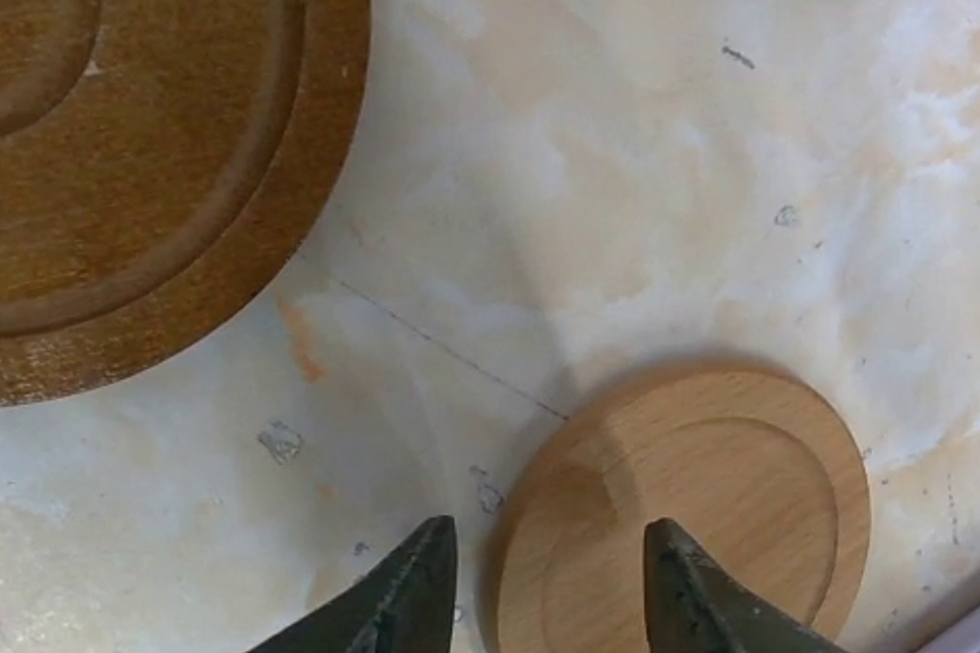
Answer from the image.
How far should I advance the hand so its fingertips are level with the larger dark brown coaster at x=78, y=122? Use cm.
around 1.8 cm

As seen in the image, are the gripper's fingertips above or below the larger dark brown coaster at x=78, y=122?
below

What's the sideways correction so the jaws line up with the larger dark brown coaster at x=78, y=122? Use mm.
63 mm left

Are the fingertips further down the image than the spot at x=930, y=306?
yes

